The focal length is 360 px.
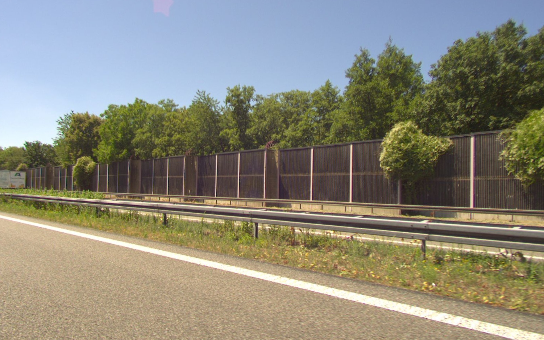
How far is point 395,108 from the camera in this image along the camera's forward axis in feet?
105

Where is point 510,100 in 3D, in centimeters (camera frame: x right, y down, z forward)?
(1525, -431, 2502)

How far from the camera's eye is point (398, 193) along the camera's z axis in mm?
26554

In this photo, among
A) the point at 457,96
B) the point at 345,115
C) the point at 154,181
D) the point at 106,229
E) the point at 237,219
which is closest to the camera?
the point at 237,219

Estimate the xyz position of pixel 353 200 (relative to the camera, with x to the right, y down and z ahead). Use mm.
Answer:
(6285, 2327, 29129)

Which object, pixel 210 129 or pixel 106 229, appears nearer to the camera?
pixel 106 229

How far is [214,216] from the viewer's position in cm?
971

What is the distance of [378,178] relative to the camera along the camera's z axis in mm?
27683

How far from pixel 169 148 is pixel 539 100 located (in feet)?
134

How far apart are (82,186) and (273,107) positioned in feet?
126

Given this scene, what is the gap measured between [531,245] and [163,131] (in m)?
45.6

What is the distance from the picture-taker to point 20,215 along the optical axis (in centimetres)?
1613

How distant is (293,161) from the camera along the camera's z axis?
3395 centimetres

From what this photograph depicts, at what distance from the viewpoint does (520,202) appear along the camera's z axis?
74.4 ft

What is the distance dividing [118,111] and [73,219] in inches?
1641

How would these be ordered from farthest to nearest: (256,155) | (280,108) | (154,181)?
(154,181) → (280,108) → (256,155)

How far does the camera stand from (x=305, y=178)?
32.8 metres

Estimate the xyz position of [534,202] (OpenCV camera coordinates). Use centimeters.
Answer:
(1486, 184, 2214)

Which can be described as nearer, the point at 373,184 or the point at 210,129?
the point at 373,184

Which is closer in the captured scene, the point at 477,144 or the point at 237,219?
the point at 237,219

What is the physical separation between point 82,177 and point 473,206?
56193 millimetres

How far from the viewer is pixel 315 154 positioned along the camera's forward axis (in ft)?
105

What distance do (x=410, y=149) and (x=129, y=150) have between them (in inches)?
1508
